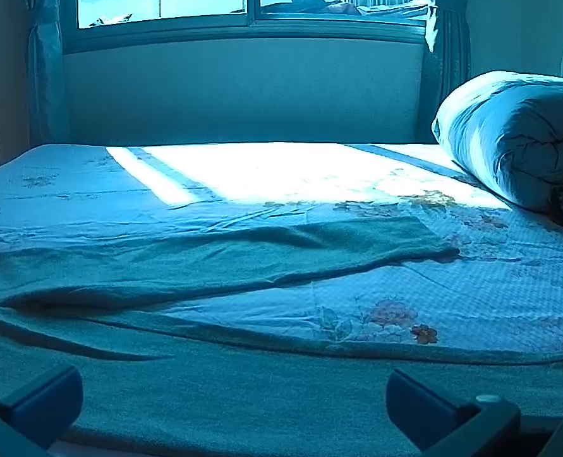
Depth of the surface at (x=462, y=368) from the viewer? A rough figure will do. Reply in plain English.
The range from the camera to the surface at (x=462, y=368) is 424 millimeters.
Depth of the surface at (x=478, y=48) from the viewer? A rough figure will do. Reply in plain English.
The range from the camera to the surface at (x=478, y=48) is 1787 millimeters.
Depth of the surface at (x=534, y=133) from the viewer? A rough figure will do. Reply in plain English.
The range from the camera to the surface at (x=534, y=133) is 868 millimeters.
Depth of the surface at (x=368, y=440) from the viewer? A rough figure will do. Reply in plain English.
The range from the camera to the surface at (x=368, y=440) is 334 millimeters.
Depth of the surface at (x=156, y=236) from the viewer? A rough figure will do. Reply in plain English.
The range from the camera to the surface at (x=156, y=236) is 726 millimeters.
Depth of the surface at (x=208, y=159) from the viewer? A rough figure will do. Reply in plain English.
The range from the camera to the surface at (x=208, y=159) is 1272 millimeters.
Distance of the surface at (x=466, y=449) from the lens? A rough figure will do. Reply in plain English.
The surface at (x=466, y=449) appears at a camera distance of 69 millimeters.
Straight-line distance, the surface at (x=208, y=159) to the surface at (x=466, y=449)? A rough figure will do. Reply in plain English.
The 3D distance between the surface at (x=208, y=159) and the surface at (x=466, y=449) comes to 1246 millimeters.
